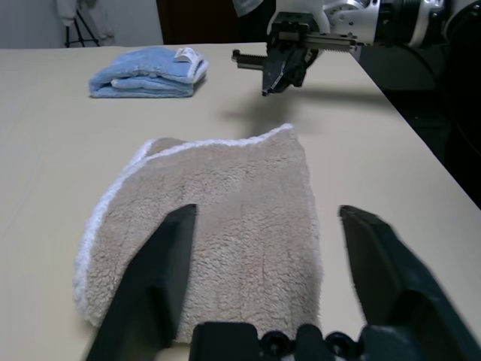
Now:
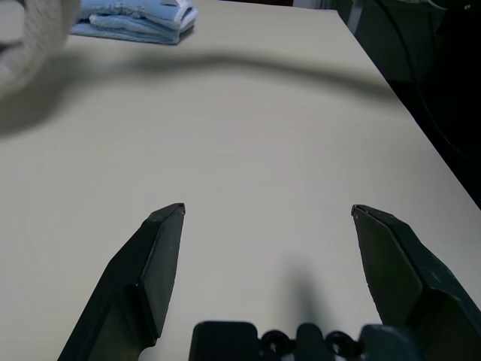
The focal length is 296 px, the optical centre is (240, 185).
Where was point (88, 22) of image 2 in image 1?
[110, 85]
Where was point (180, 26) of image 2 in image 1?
[194, 80]
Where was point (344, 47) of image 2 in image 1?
[351, 79]
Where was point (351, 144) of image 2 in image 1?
[369, 185]
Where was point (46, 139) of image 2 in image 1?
[82, 208]
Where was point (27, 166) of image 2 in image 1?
[68, 237]
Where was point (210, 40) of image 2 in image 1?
[222, 88]
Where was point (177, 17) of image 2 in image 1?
[190, 73]
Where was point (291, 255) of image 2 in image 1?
[322, 312]
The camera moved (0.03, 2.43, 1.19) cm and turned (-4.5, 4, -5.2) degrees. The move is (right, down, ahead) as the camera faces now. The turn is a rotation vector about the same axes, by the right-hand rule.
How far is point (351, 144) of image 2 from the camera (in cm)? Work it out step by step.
Match in image 1: (369, 185)
Lens distortion: small
With the camera's turn undone = (369, 185) rotated by (4.5, -4, 5.2) degrees = (346, 173)
Shift in y = 173 - 144 = 29 px
Pixels from centre = 173 - 185 = -12 px
Depth = (focal length · move down - pixels from centre · move ahead) / shift = (296 · 2.43 - (-12) · 1.19) / 29 = (719.28 - (-14.28)) / 29 = 733.56 / 29 = 25.3 cm
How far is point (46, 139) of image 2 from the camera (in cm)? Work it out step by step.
Match in image 1: (82, 208)
Lens distortion: small
With the camera's turn undone = (82, 208) rotated by (4.5, -4, 5.2) degrees = (54, 169)
Shift in y = 169 - 139 = 30 px
Pixels from centre = 169 - 185 = -16 px
Depth = (focal length · move down - pixels from centre · move ahead) / shift = (296 · 2.43 - (-16) · 1.19) / 30 = (719.28 - (-19.04)) / 30 = 738.32 / 30 = 24.6 cm
